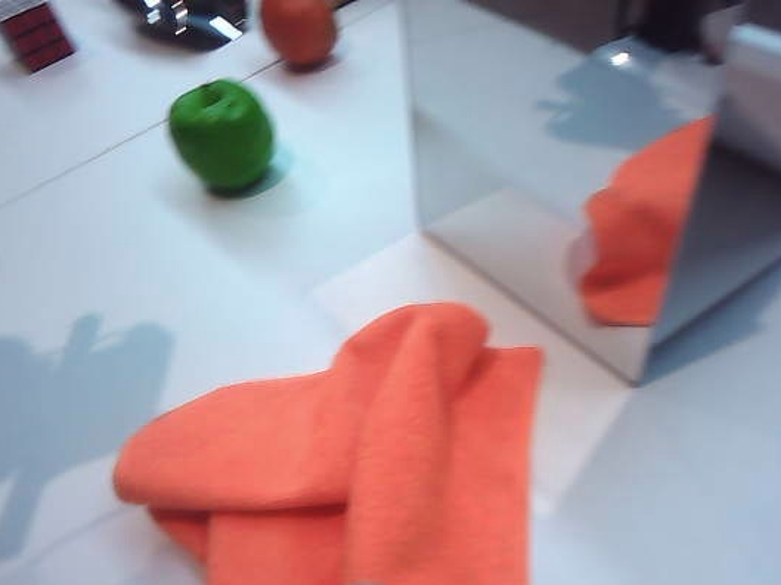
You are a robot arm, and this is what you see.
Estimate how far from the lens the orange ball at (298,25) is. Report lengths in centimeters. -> 61.1 cm.
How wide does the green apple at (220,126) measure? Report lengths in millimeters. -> 70 mm.
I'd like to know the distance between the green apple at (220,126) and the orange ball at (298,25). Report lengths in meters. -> 0.179 m.
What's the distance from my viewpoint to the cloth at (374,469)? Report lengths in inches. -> 12.4 in.
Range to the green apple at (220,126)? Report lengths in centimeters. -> 49.3 cm.
